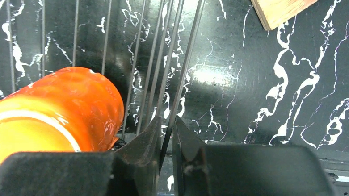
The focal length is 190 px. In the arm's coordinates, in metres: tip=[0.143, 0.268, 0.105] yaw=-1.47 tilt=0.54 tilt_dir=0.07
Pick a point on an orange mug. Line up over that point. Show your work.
Orange mug: at (69, 106)
Going straight down, the gripper lands at: (165, 86)
Gap right in the picture ~ -0.058 m
Gap up in the picture ~ 0.023 m, after correcting for the viewing angle (in raw pixels, the point is below the landing spot)
Picture right, in the arm's axes = (cos(yaw), sin(yaw)) = (cos(-1.47), sin(-1.47)) = (0.101, -0.995)
Picture up, in the arm's axes = (-sin(yaw), cos(yaw)) = (0.995, 0.101)
Move = gap right * picture right + gap up * picture up = -0.058 * (0.101, -0.995) + 0.023 * (0.995, 0.101) = (0.017, 0.060) m
New position = tip + move = (0.143, 0.268) + (0.017, 0.060) = (0.160, 0.328) m
Distance to move = sqrt(0.017**2 + 0.060**2) = 0.062 m
Already lined up (within 0.02 m)? 0.062 >= 0.02, so no
